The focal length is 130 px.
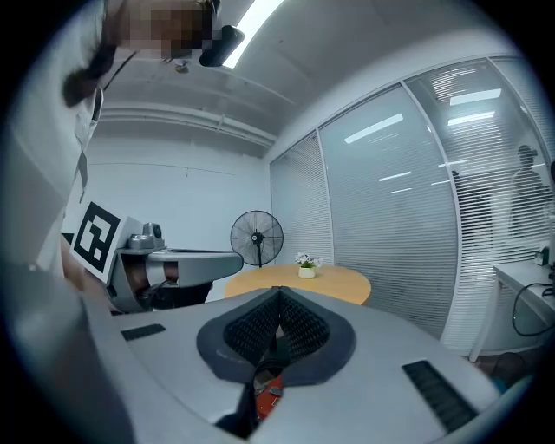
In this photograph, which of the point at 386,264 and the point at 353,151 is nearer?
the point at 386,264

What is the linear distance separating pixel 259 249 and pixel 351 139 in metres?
1.77

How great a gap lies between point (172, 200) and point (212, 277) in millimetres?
2015

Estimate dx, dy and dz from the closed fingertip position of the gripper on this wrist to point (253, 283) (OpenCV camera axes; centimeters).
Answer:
(-18.2, 37.0, 75.1)

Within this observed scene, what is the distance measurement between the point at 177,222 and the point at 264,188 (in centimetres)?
148.6

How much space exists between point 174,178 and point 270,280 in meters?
1.91

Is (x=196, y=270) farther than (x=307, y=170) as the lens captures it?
No

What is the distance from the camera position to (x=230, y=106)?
73.14 inches

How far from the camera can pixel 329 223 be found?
133.0cm

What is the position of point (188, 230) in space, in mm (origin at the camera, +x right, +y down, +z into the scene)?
(-1262, 100, 1571)

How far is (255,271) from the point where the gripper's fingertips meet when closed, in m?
1.12

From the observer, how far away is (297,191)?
5.593 feet

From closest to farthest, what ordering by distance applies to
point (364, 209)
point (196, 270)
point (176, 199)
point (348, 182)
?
point (196, 270) < point (364, 209) < point (348, 182) < point (176, 199)

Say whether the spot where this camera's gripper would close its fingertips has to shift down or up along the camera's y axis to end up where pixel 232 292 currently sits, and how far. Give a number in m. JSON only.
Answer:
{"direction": "down", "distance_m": 0.357}

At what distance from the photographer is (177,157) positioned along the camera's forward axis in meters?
1.55

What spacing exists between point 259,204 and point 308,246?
1119mm

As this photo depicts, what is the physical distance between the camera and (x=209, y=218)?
1.74 metres

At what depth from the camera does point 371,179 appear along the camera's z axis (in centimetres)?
97.9

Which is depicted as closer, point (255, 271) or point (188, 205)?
point (255, 271)

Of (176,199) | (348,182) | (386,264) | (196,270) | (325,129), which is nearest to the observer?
(196,270)

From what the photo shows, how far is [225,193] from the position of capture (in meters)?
1.90

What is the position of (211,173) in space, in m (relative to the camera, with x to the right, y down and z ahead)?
(-1.082, -0.766, 1.822)

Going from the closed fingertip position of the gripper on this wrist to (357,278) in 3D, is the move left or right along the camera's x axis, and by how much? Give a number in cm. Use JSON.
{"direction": "right", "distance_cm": 53.9}

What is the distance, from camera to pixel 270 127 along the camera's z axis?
224.3 cm

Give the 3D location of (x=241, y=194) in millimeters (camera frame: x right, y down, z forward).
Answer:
(-634, -459, 2040)

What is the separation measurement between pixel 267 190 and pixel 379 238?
1822 millimetres

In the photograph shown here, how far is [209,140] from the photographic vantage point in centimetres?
184.6
